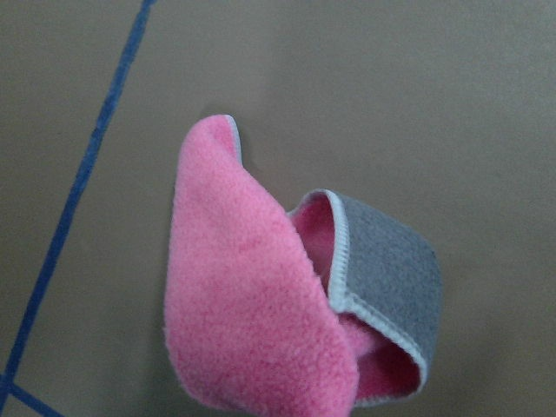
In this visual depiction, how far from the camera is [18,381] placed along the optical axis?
30.2 centimetres

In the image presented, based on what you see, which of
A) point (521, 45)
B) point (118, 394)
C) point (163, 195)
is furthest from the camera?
point (118, 394)

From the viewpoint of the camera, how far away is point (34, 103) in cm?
27.7

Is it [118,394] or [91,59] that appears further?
[118,394]

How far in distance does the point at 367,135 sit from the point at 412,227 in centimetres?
5.9

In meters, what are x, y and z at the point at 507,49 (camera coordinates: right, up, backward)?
(0.121, 0.084, -0.212)

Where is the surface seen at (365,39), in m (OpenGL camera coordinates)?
(0.049, 0.095, -0.227)

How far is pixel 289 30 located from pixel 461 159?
0.12m

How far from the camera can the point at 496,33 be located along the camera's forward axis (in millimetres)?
212

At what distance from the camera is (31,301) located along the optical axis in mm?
293

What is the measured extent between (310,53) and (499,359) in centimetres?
20.6

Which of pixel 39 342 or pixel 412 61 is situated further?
pixel 39 342

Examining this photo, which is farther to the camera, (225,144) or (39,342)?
(39,342)

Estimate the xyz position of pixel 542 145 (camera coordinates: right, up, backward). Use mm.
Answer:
(140, 33, -213)

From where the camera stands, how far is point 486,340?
0.23m

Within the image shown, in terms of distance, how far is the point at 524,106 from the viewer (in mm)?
213

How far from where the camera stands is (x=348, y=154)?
235 millimetres

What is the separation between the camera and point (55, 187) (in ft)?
0.92

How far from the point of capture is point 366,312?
15.3 cm

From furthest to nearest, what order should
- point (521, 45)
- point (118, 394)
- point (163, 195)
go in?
point (118, 394)
point (163, 195)
point (521, 45)

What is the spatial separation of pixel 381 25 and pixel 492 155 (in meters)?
0.09

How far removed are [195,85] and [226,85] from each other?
20mm

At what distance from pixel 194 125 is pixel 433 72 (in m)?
0.14
